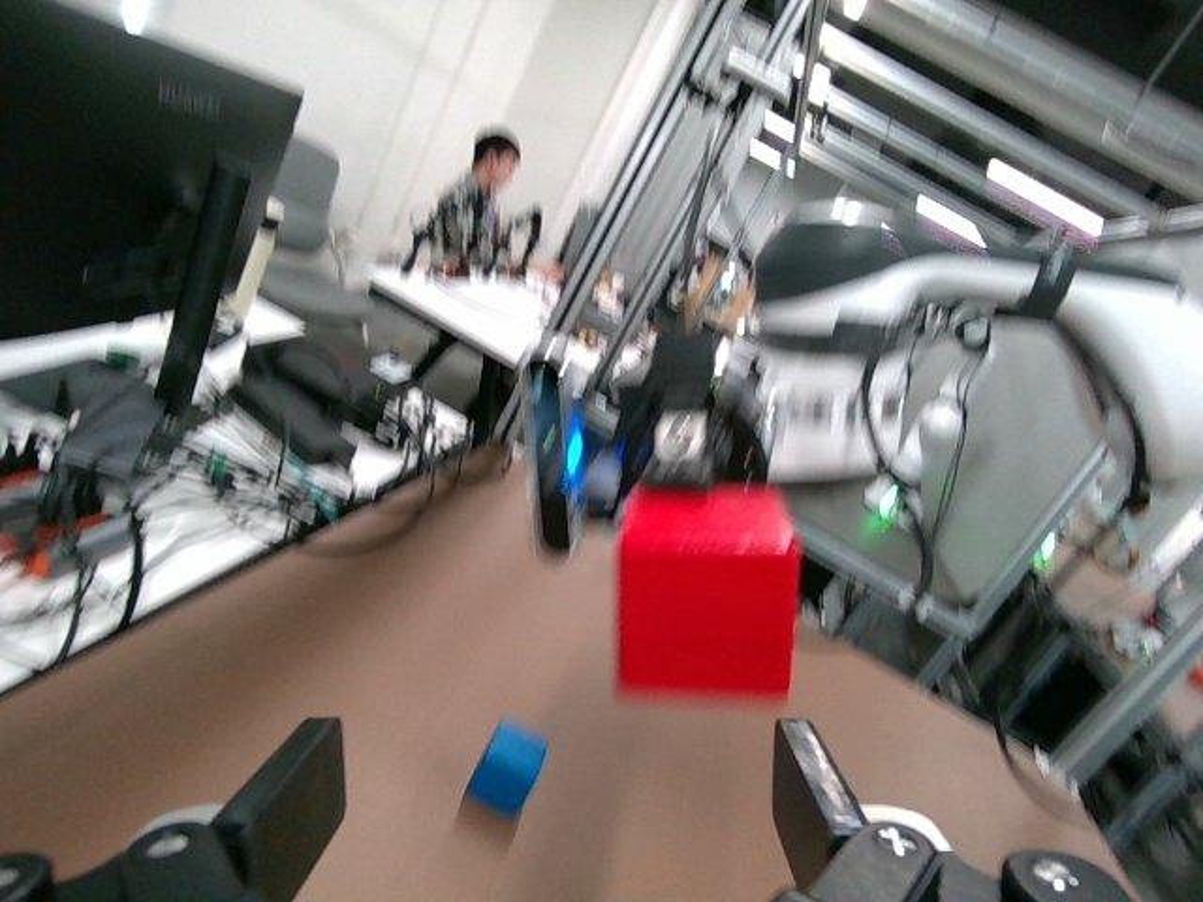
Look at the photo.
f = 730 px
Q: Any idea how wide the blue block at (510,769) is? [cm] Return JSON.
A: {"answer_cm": 5.0}
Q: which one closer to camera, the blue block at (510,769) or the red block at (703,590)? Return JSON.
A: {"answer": "red block"}
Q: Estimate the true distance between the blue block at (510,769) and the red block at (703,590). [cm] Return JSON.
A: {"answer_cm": 40.9}
